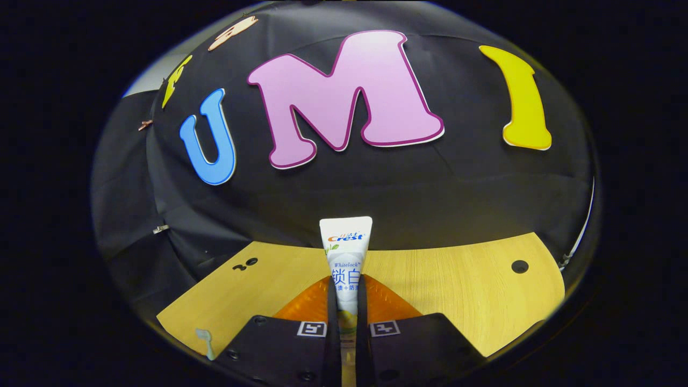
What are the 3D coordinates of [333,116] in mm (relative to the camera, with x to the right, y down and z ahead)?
(-21, -169, 285)

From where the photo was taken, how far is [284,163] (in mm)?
355

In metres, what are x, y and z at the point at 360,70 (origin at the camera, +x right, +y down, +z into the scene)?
(0.027, -0.257, 0.225)

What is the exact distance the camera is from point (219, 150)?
0.38 metres

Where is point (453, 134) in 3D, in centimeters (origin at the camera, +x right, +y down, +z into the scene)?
(19.7, -13.2, 24.9)

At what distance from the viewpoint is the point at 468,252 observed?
365mm

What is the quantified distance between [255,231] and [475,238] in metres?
0.77

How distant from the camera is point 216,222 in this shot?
25.81 inches

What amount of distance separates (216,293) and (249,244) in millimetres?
357

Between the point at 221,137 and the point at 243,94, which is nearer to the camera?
the point at 243,94

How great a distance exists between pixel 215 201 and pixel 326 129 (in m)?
0.55

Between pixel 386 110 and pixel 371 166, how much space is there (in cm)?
12.6

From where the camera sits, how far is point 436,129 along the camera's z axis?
25.3 cm

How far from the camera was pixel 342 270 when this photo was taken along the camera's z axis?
0.13 meters

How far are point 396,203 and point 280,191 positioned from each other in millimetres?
289

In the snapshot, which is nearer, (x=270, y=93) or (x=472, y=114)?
(x=472, y=114)

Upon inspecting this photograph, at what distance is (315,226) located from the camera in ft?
1.59

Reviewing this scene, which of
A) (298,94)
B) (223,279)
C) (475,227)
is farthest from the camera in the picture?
(223,279)

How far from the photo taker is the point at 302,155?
338 mm

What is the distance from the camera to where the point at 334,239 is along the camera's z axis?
0.491 feet

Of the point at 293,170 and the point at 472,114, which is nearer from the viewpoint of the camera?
the point at 472,114

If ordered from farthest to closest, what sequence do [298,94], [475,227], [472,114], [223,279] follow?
[223,279], [475,227], [298,94], [472,114]

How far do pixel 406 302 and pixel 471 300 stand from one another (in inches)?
12.19
